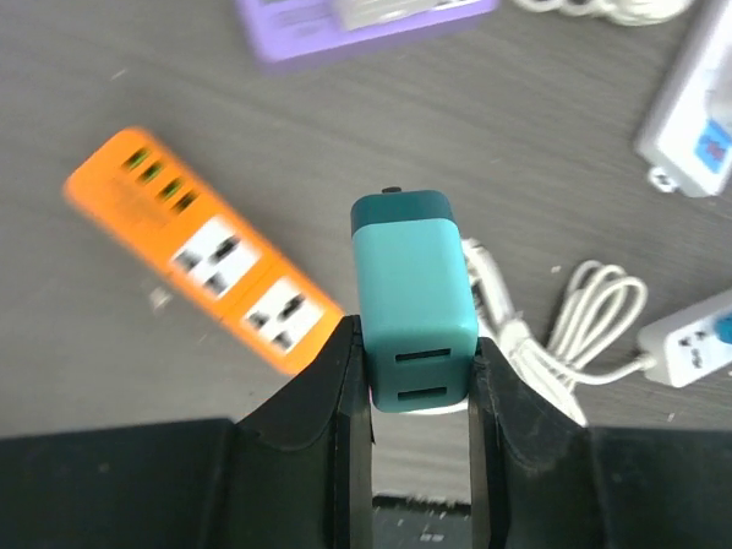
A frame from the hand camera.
The real-world width of the teal plug at (418, 319) is close to twenty-five millimetres.
The estimated length of the teal plug at (418, 319) is fifty-five millimetres.
Comparing the purple socket block with the teal plug at (418, 319), the object at greater depth is the purple socket block.
